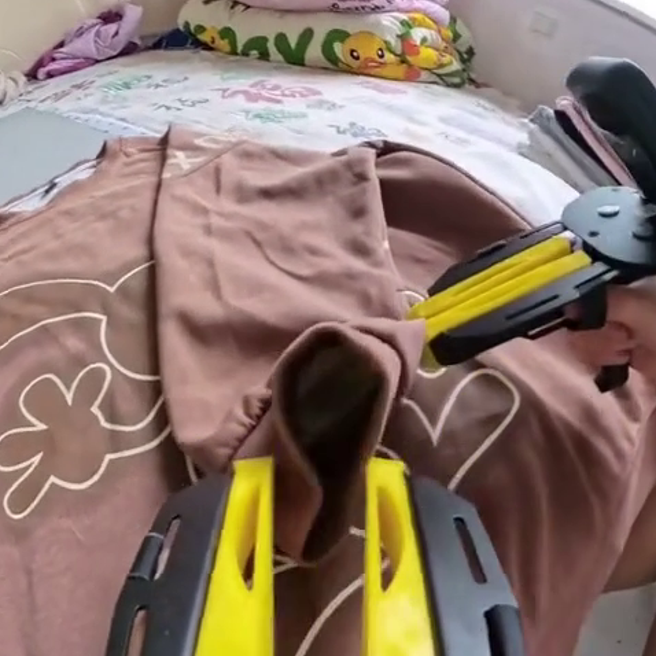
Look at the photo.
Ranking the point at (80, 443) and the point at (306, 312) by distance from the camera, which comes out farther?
point at (306, 312)
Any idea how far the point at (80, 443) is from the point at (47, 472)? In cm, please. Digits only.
3.6
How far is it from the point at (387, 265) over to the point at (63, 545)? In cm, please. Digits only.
40.9
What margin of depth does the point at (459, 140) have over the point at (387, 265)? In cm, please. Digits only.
47.5
